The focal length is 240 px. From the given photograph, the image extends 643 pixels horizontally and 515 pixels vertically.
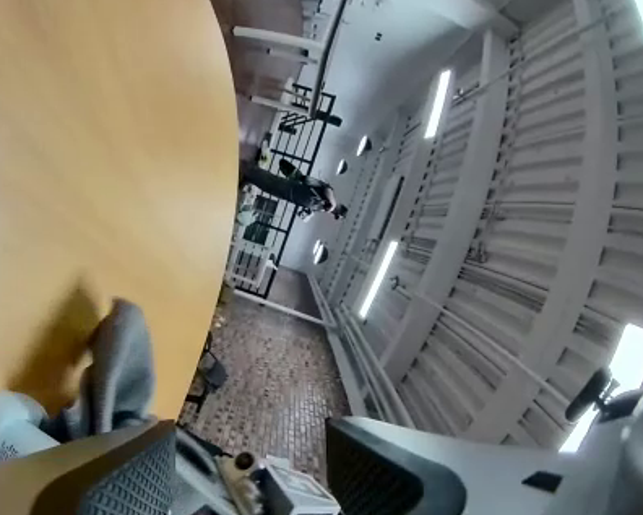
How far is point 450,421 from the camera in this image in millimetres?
2049

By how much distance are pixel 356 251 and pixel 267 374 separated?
3.424m

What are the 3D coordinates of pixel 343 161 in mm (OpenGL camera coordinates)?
(512, 2041, -5312)

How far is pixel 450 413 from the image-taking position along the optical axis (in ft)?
6.915

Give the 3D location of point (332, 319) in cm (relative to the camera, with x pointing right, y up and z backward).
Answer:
(25.0, -128.6, -514.8)

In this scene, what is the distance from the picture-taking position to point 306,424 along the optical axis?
2.145 meters

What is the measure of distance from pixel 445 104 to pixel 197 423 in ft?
16.455

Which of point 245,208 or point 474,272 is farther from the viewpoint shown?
point 245,208

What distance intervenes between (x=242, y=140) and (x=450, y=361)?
11.354ft

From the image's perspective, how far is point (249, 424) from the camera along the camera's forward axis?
5.976 feet

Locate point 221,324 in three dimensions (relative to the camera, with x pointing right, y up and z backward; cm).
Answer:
(-148.5, -100.0, -339.7)

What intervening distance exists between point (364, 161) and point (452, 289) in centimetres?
349.0

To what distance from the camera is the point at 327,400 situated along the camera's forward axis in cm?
268.6

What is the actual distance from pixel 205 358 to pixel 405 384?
252.1 centimetres

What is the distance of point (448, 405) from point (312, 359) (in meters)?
1.963

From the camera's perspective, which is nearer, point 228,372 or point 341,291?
point 228,372

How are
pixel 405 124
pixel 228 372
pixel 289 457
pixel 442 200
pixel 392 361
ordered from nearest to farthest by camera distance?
pixel 289 457
pixel 228 372
pixel 392 361
pixel 442 200
pixel 405 124

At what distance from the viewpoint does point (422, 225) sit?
13.874 ft

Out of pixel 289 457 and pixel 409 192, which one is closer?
pixel 289 457

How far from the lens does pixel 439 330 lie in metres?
2.868

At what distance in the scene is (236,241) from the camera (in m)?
3.971

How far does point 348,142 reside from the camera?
5262 millimetres

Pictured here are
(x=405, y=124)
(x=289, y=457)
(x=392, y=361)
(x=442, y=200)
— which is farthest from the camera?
(x=405, y=124)
